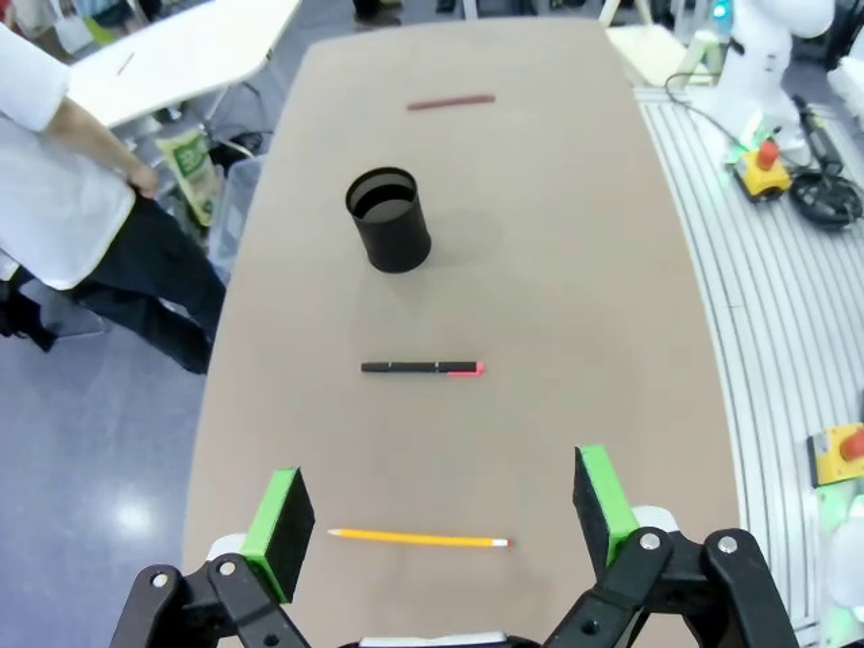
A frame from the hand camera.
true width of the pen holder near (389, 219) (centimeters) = 7.5
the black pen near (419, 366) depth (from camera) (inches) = 20.7
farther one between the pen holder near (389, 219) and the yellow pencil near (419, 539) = pen holder
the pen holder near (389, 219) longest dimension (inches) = 5.1
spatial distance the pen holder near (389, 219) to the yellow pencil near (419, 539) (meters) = 0.352
